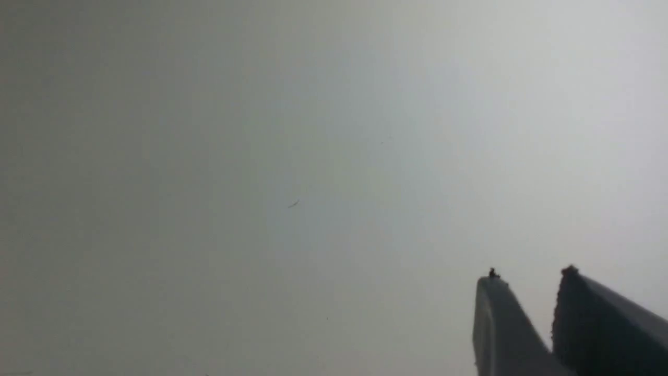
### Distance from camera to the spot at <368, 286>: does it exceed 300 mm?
Yes.

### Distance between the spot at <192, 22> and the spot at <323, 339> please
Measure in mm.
576 mm.

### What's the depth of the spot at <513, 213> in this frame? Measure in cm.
78 cm.

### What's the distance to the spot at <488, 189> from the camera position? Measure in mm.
784 mm.

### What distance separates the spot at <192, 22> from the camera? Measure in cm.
80 cm.

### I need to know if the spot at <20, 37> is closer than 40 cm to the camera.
No.

